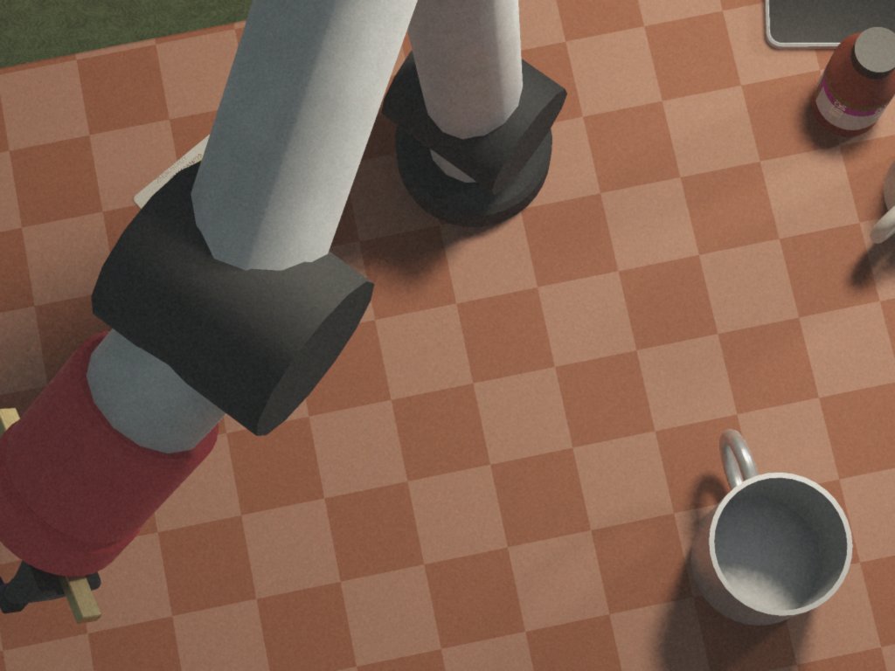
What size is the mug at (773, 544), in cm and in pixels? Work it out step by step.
Real span ≈ 10.0 cm
Opposite edges: (752, 624), (792, 473)
Span in pixels = √((792 - 752)² + (624 - 473)²) = 156 px
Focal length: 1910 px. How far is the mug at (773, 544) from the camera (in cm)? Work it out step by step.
Distance = focal length × real span / span in pixels = 1910 × 10.0 / 156 = 122.4 cm
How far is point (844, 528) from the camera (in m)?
1.143
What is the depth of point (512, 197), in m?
1.250
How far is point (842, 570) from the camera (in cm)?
114.0
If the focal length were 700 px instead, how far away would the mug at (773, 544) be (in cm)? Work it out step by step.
Distance = focal length × real span / span in pixels = 700 × 10.0 / 156 = 44.9 cm
